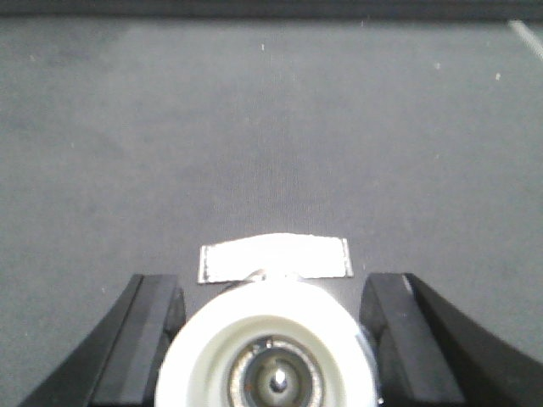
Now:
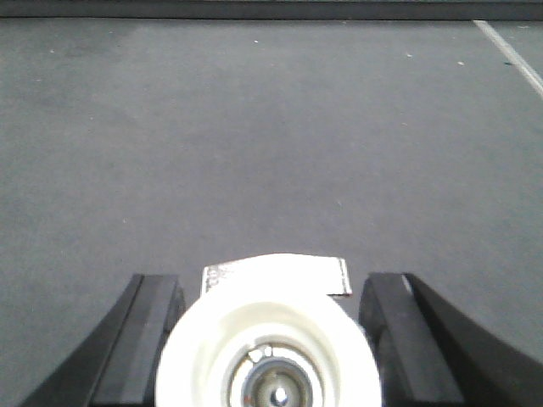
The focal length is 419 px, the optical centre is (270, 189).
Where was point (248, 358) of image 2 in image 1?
moved
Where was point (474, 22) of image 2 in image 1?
[510, 23]
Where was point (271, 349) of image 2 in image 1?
moved
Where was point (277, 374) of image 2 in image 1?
moved
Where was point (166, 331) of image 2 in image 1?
on the gripper
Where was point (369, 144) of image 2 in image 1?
[397, 183]
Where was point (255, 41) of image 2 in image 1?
[261, 46]
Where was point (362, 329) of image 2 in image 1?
on the gripper
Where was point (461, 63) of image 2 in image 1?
[497, 75]
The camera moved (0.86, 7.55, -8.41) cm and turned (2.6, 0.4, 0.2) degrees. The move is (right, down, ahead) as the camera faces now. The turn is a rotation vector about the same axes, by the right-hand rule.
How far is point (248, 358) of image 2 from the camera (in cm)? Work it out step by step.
Match in image 1: it moved, so can't triangulate
Estimated depth ≈ 9.7 cm
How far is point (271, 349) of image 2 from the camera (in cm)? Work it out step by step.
Match in image 1: it moved, so can't triangulate
Estimated depth ≈ 9.8 cm
